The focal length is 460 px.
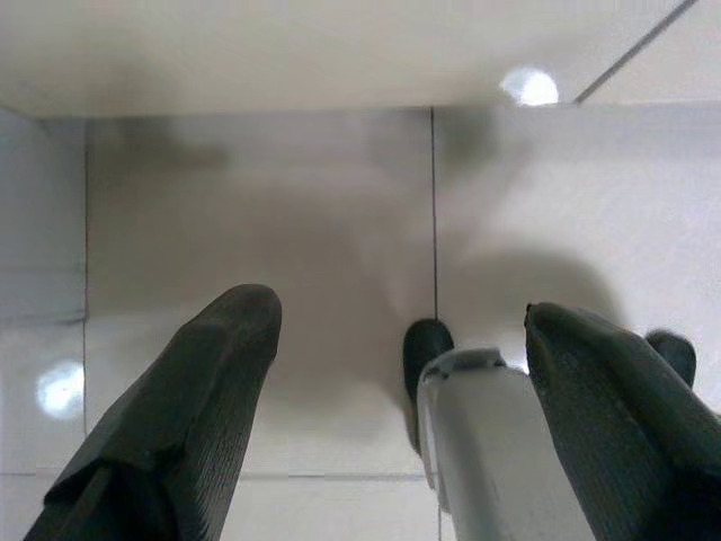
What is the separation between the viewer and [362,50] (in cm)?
39.9

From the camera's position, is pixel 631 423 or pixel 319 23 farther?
pixel 319 23

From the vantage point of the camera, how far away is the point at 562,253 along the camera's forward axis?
618 millimetres

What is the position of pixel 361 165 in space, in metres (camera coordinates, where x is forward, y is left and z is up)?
(0.626, 0.004, 0.142)

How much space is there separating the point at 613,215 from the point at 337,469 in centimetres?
51.2

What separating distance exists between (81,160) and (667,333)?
836 millimetres

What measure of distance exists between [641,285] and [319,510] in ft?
1.770

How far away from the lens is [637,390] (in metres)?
0.066

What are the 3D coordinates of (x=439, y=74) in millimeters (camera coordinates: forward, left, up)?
(457, -76, 195)

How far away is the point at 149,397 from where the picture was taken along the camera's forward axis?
0.205 feet

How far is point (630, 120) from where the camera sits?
0.599m

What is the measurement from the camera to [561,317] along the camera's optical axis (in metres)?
0.089

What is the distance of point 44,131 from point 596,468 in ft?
2.251

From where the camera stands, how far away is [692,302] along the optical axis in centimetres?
60.9

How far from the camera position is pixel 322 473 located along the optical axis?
0.633 meters

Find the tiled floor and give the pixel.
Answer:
[282, 203]

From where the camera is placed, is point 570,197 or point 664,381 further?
point 570,197
